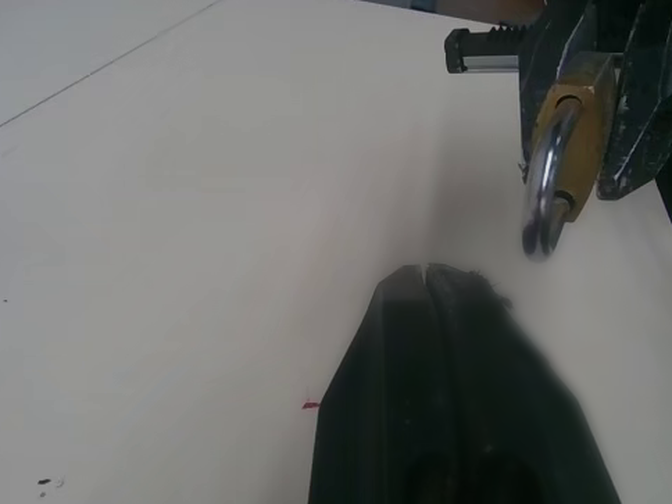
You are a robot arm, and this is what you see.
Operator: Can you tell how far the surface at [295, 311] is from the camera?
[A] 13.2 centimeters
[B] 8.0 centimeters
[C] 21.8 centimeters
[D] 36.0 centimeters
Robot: [C] 21.8 centimeters
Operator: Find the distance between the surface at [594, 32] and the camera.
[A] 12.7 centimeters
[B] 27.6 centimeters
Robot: [A] 12.7 centimeters
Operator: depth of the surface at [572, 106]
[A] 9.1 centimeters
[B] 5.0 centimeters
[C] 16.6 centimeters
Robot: [A] 9.1 centimeters
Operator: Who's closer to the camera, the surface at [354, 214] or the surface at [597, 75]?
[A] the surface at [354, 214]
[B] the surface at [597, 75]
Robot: [B] the surface at [597, 75]
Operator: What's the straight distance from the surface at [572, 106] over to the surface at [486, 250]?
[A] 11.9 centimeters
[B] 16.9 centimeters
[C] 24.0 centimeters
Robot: [B] 16.9 centimeters
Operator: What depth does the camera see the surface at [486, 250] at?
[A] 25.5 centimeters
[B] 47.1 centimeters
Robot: [A] 25.5 centimeters
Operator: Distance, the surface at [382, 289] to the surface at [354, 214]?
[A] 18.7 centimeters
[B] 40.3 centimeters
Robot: [A] 18.7 centimeters
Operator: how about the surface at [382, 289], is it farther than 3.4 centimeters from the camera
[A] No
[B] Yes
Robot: [B] Yes
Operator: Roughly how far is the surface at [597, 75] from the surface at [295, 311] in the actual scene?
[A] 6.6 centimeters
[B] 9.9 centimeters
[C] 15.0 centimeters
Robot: [C] 15.0 centimeters
